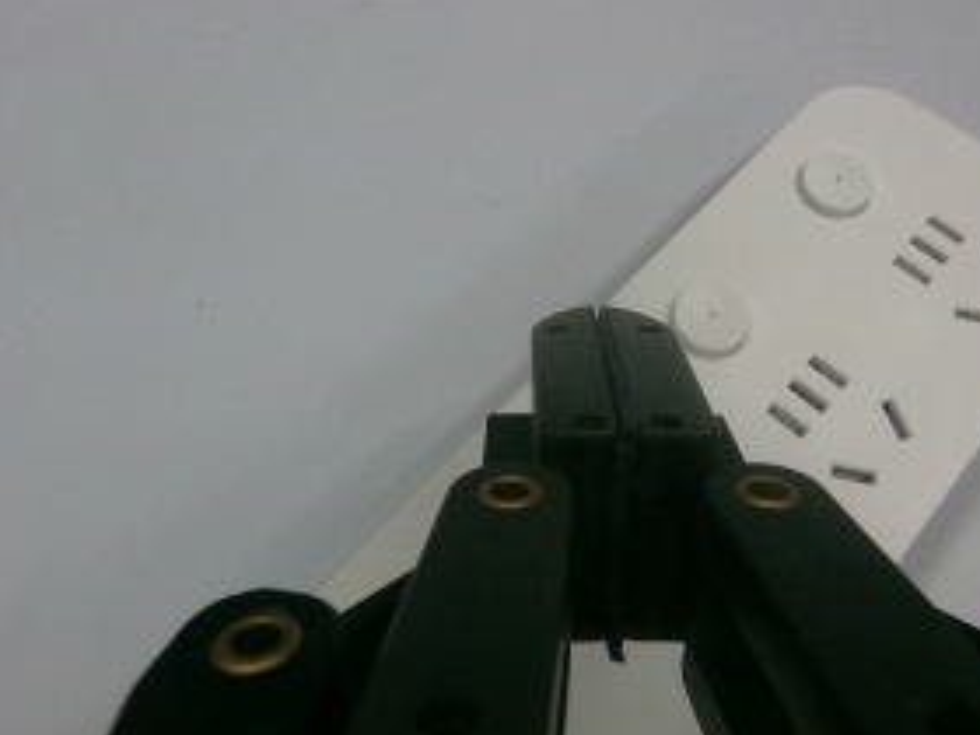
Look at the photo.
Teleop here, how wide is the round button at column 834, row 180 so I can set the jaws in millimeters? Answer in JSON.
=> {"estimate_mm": 15}
